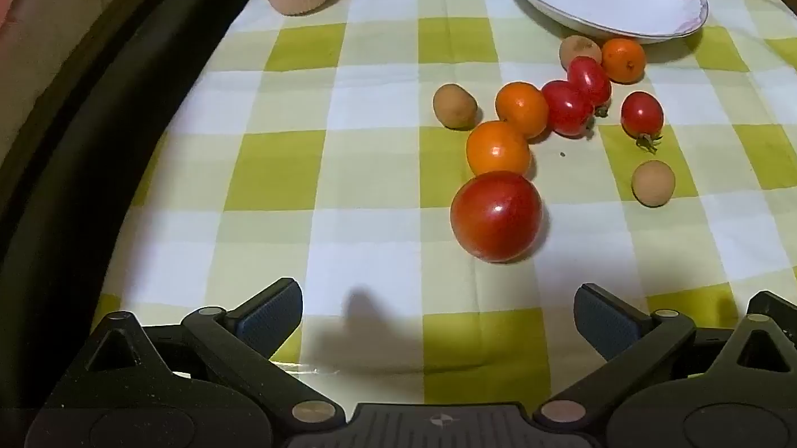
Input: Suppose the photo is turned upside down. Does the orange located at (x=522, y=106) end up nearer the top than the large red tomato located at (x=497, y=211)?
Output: No
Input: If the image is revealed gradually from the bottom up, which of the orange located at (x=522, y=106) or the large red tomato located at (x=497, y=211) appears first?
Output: The large red tomato
